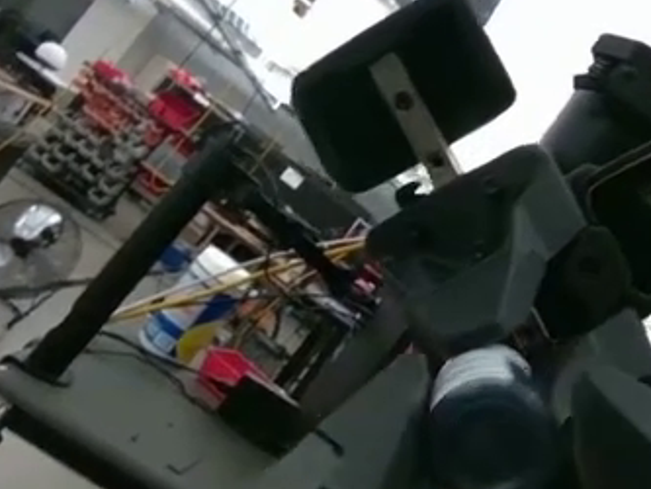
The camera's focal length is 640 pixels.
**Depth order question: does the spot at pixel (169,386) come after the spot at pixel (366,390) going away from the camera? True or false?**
True.

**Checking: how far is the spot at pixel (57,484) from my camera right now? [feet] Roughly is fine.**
Around 8 ft.

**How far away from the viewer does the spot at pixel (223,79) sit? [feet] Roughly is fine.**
Around 16 ft.

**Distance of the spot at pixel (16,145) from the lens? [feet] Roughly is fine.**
Around 13 ft.

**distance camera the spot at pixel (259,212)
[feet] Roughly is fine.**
Around 4 ft.

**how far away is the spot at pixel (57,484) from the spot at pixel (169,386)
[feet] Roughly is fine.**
Around 5 ft.

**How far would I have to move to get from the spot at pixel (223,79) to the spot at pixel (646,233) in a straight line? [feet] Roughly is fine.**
Around 16 ft.

